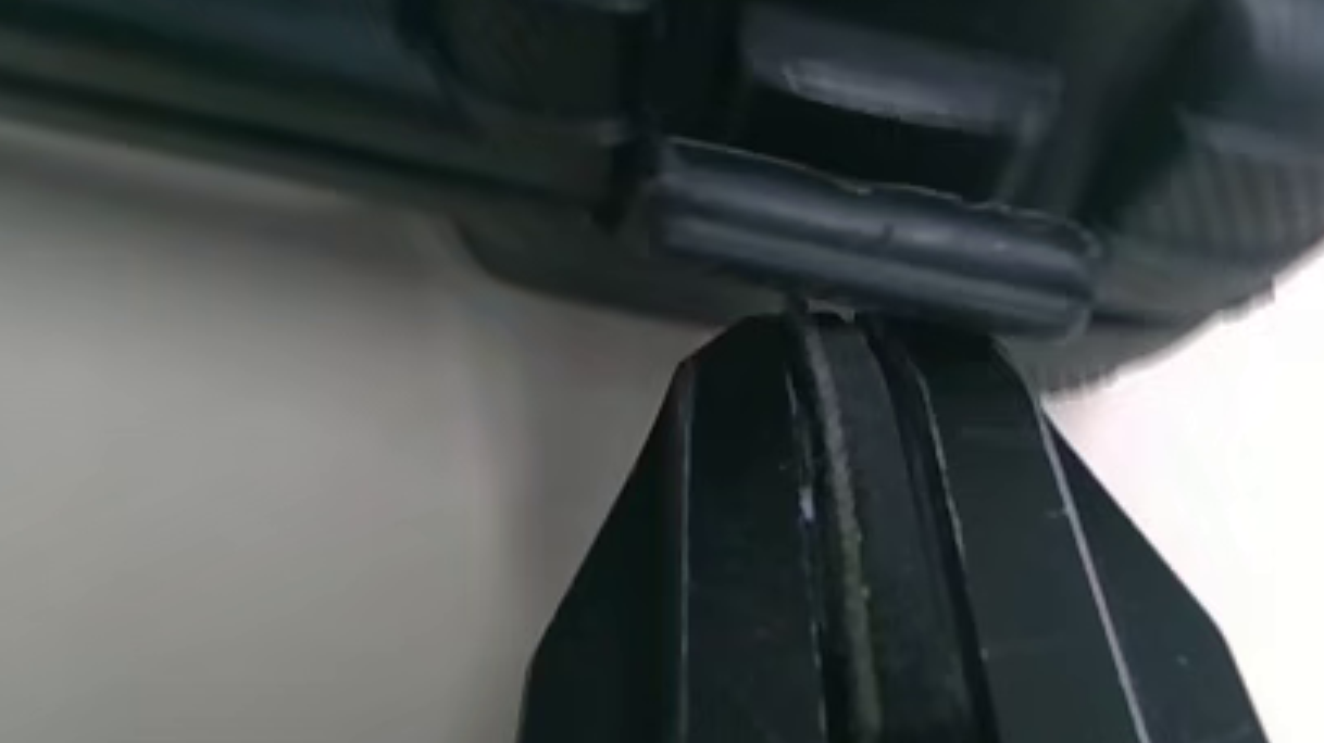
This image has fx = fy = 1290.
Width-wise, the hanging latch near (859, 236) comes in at 0.9 inches.
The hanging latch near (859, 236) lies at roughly 2.9 inches from the camera.
